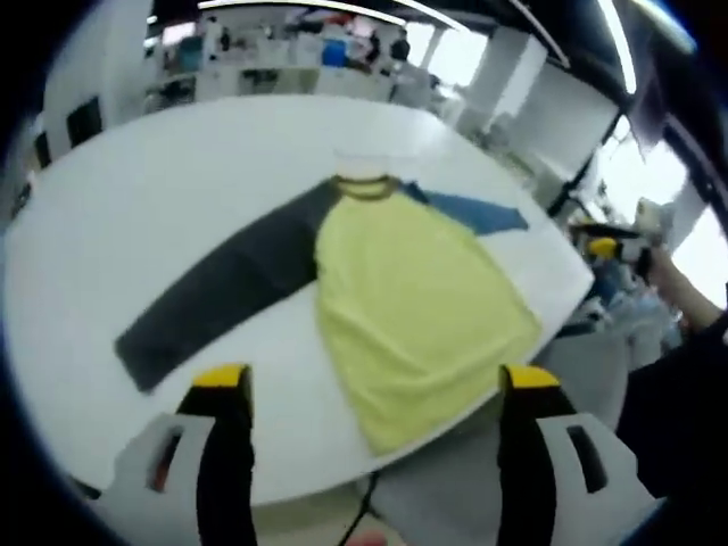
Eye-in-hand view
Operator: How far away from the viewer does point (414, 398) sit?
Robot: ~24.8 centimeters
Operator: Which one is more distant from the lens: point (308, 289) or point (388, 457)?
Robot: point (308, 289)
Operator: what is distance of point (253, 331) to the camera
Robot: ~24.6 centimeters
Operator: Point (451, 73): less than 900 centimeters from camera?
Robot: yes
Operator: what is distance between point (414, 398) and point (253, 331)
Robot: ~20.1 centimeters
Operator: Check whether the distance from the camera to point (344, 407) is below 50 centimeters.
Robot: yes
